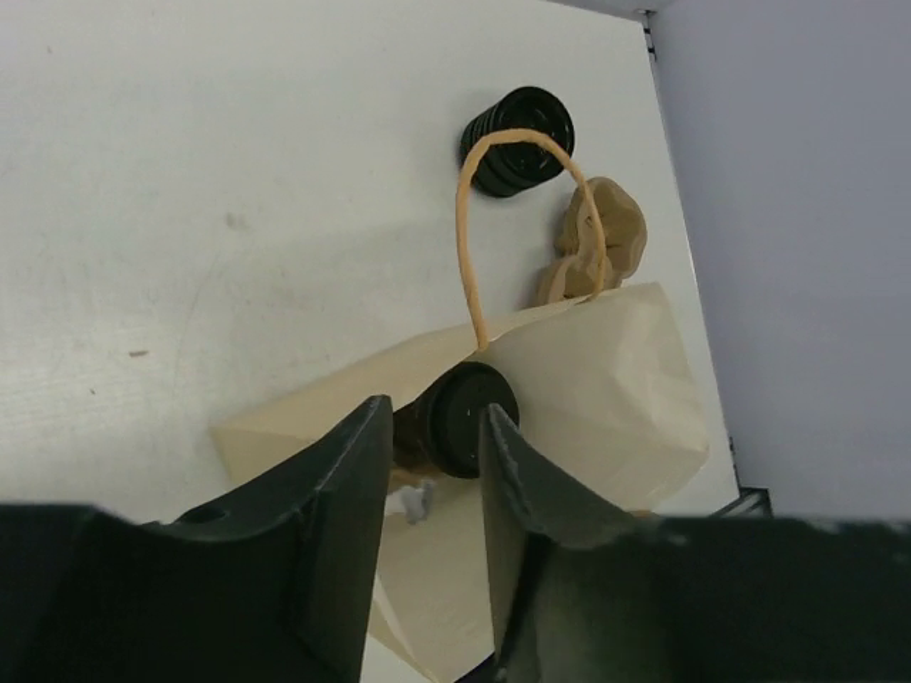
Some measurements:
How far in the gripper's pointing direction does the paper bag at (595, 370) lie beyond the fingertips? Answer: That'd be 5.8 inches.
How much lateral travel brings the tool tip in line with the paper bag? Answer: Something like 3.9 inches right.
